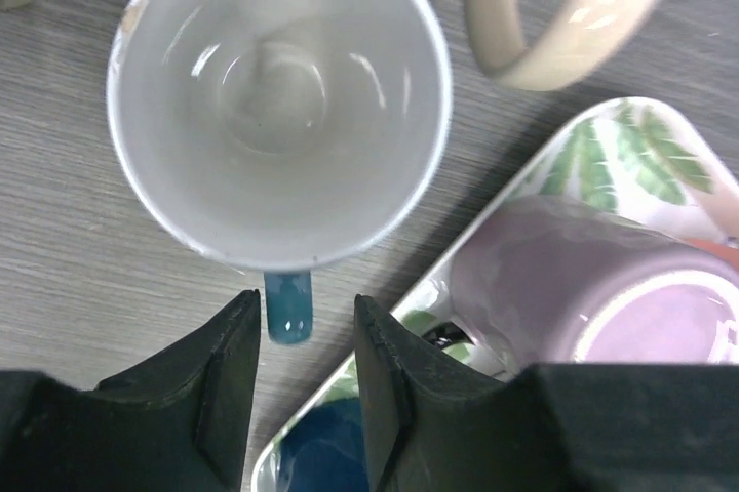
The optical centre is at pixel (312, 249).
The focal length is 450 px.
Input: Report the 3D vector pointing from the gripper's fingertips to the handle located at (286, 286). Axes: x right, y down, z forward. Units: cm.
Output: -0.5, -0.6, -1.5
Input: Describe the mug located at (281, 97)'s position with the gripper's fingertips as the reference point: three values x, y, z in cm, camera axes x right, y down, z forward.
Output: -1.2, -8.6, 5.0
